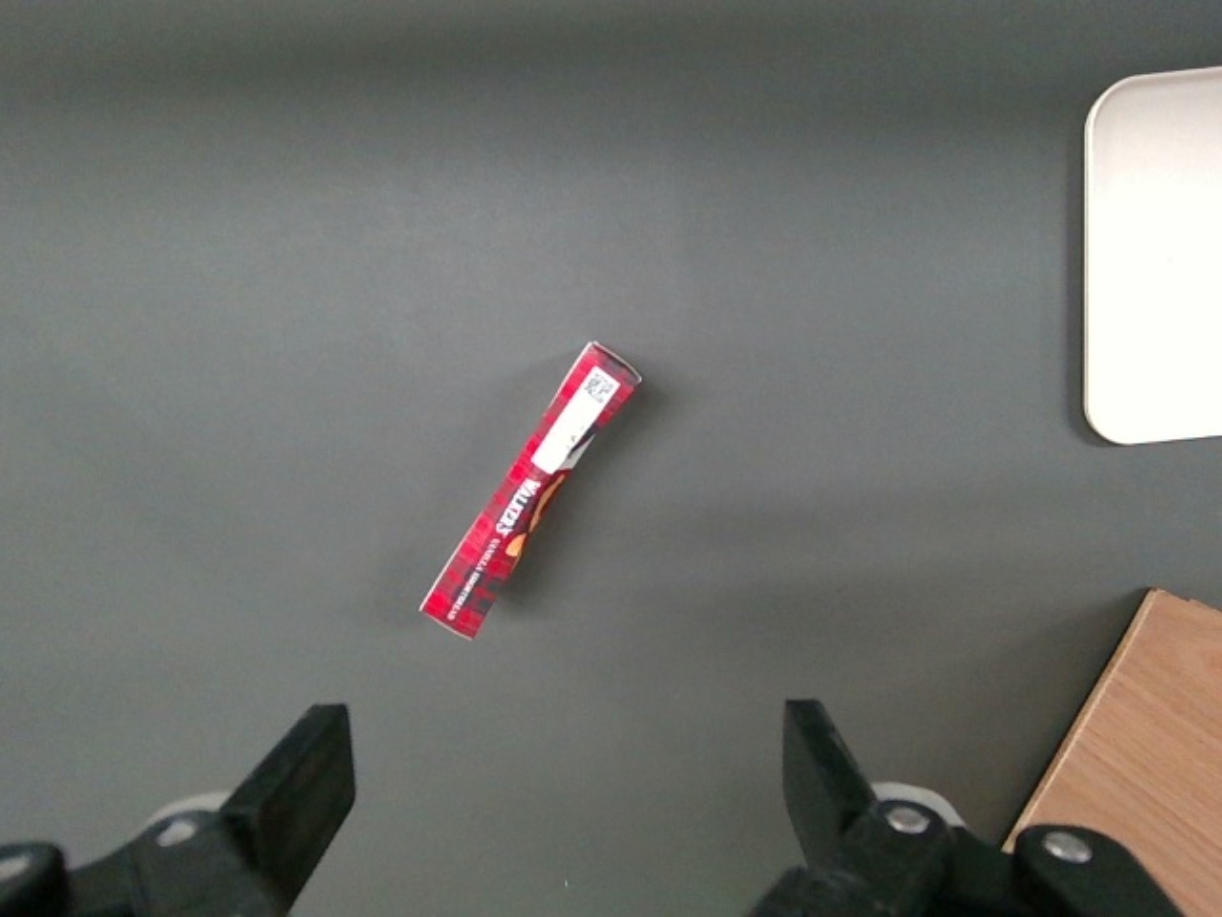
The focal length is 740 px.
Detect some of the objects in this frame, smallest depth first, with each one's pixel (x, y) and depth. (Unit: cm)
red plaid box: [598, 383], 47.6 cm
white tray: [1154, 148], 53.5 cm

